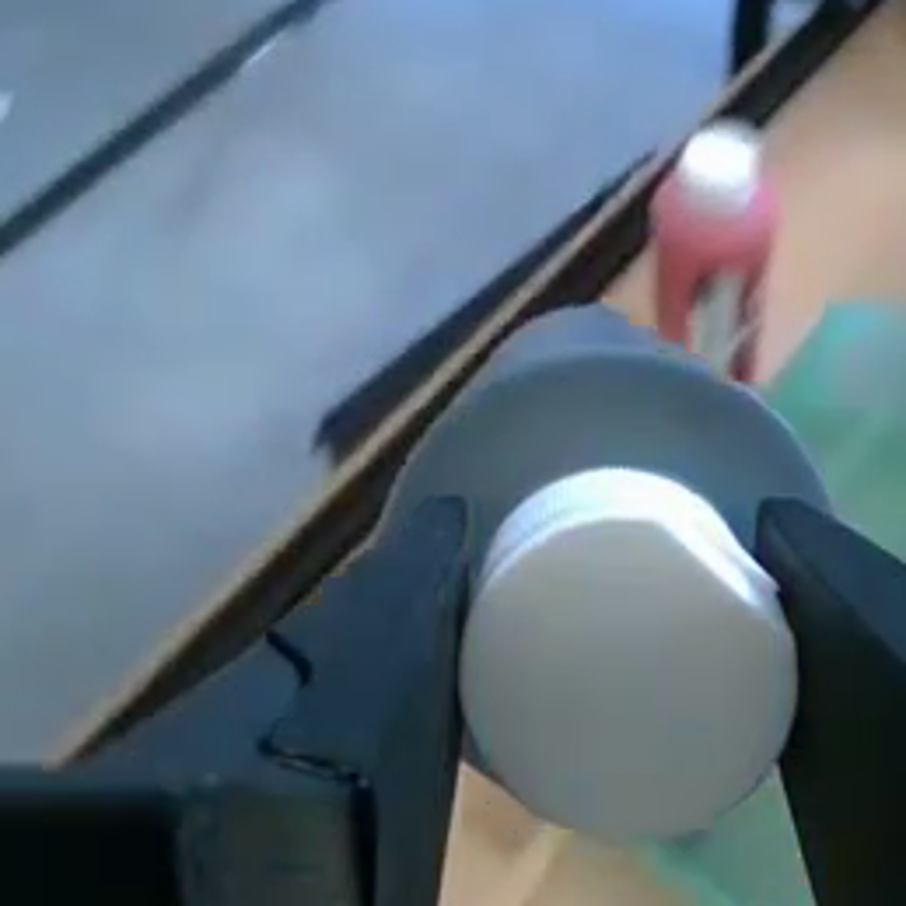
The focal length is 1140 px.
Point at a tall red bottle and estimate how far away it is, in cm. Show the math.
Pixel: (711, 201)
Endpoints: (657, 238), (768, 256)
Size in the image = √((768 - 657)² + (256 - 238)²) = 112 px
Real size ≈ 4.5 cm
Distance from the camera = focal length × real size / size in the image = 1140 × 4.5 / 112 = 45.8 cm
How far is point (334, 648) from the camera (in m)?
0.07
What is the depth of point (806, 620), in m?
0.09
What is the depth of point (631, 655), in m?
0.09
